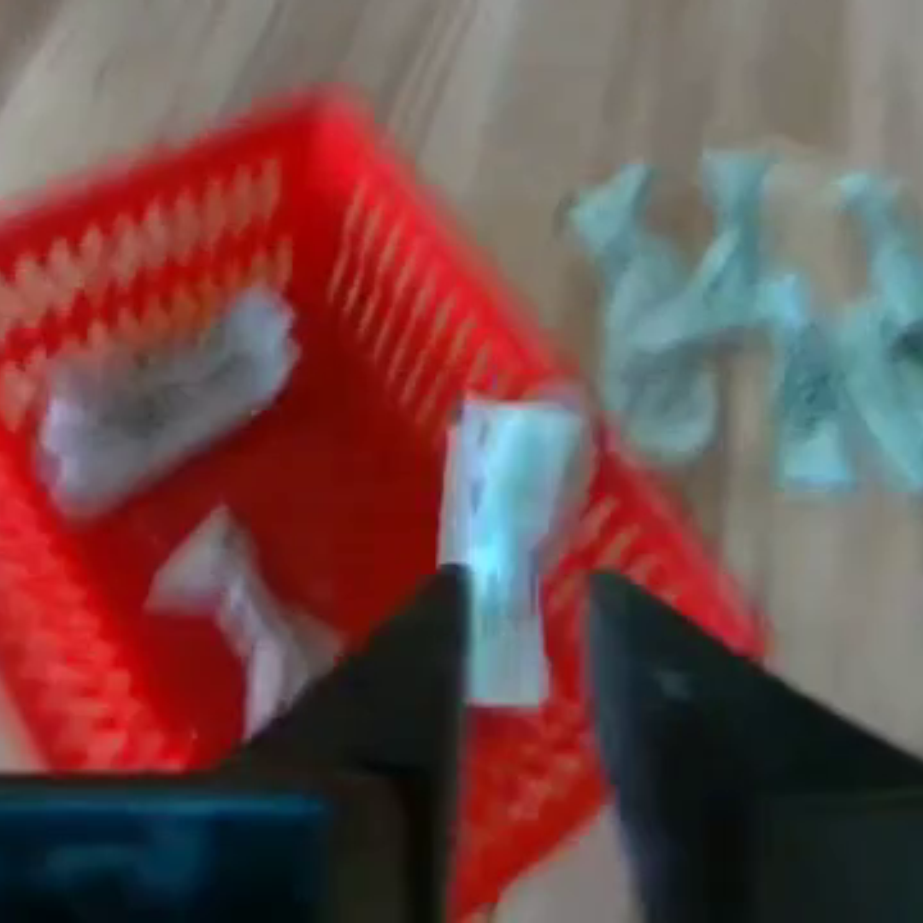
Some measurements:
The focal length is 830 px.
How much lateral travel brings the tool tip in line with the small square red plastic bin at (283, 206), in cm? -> Close to 5.3cm to the left.
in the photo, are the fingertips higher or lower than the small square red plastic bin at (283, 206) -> In the photo, the fingertips appear lower than the small square red plastic bin at (283, 206).
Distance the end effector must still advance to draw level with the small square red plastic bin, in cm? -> Around 10.9cm forward.
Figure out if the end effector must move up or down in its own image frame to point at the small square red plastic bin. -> Up, in the camera frame.
